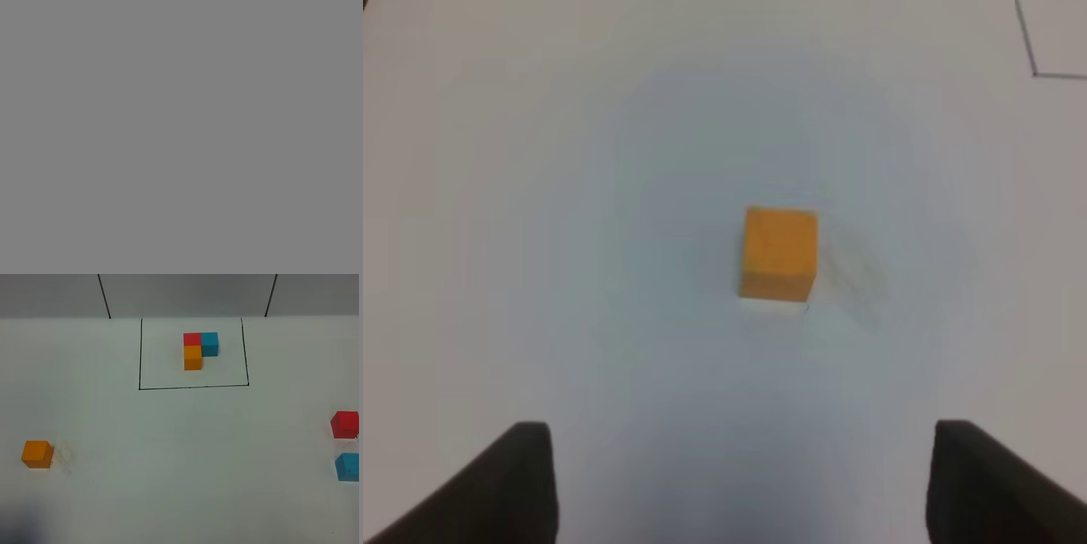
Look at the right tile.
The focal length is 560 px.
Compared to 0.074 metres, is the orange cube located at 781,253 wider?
no
